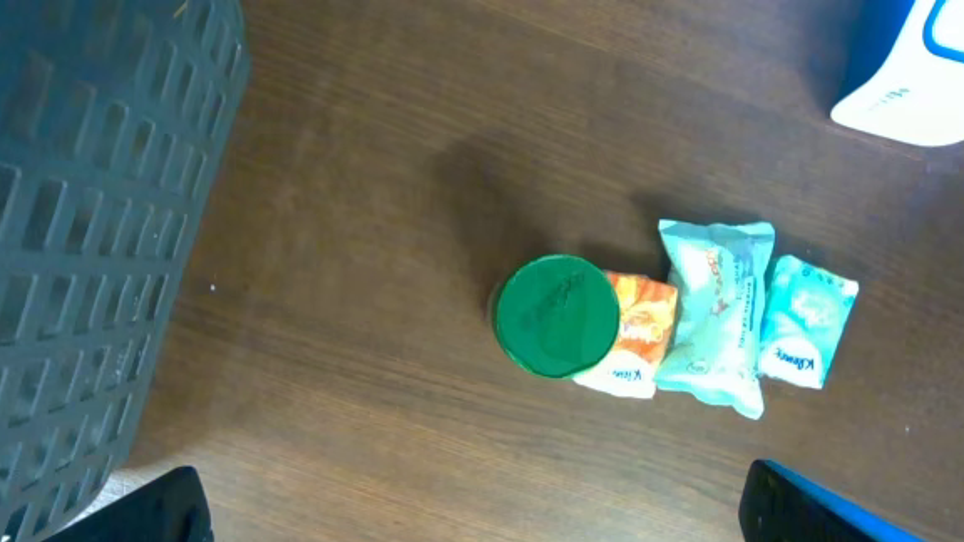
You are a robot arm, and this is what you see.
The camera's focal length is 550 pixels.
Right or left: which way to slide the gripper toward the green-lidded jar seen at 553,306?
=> right
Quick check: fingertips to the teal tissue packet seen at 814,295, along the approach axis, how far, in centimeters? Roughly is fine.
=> 24 cm
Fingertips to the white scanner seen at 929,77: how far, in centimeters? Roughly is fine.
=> 38 cm
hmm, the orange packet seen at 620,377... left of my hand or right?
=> right
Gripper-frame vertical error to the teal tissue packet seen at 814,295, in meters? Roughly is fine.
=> 0.07 m down
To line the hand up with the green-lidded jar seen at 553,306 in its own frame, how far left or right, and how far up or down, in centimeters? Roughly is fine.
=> 4 cm to the right, 6 cm down
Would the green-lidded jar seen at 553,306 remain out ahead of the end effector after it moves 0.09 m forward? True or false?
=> true
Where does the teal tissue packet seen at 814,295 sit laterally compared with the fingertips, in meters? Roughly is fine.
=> 0.21 m to the right
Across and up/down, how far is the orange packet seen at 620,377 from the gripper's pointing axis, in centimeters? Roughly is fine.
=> 9 cm to the right, 12 cm down
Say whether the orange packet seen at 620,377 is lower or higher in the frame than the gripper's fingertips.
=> higher
